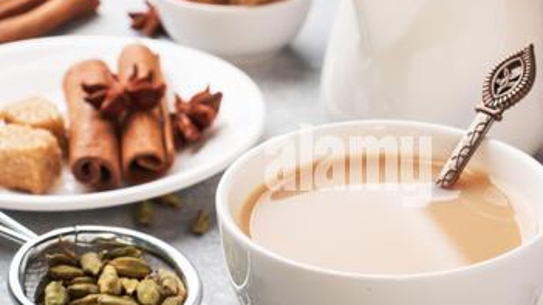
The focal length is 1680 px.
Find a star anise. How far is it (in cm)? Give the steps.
Position in the image: (195, 116)
Edge pixels: (177, 146), (214, 93)
Size in the image = sqrt((214 - 177)**2 + (146 - 93)**2) = 65 px
Physical size ~ 2.5 cm
Depth = focal length * physical size / size in the image = 1680 * 2.5 / 65 = 64.6 cm
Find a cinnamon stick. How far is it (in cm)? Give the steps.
Position in the image: (146, 123)
Edge pixels: (140, 44), (149, 180)
Size in the image = sqrt((149 - 140)**2 + (180 - 44)**2) = 136 px
Physical size ~ 5.2 cm
Depth = focal length * physical size / size in the image = 1680 * 5.2 / 136 = 64.2 cm
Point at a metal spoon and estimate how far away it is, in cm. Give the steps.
Position in the image: (492, 109)
Edge pixels: (440, 186), (532, 45)
Size in the image = sqrt((532 - 440)**2 + (186 - 45)**2) = 168 px
Physical size ~ 5.5 cm
Depth = focal length * physical size / size in the image = 1680 * 5.5 / 168 = 55.0 cm
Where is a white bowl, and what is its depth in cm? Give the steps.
Position in the image: (234, 23)
Edge pixels: (163, 22), (302, 23)
Size in the image = sqrt((302 - 163)**2 + (23 - 22)**2) = 139 px
Physical size ~ 6.1 cm
Depth = focal length * physical size / size in the image = 1680 * 6.1 / 139 = 73.7 cm
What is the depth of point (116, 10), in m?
0.80
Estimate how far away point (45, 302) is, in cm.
54.1
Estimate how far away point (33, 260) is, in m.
0.56
